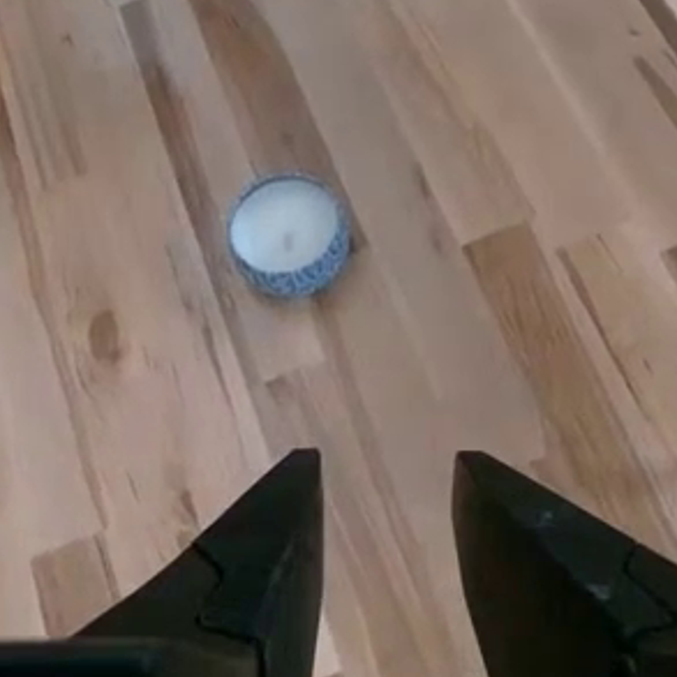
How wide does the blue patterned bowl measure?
63 mm
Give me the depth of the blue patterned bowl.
386 mm
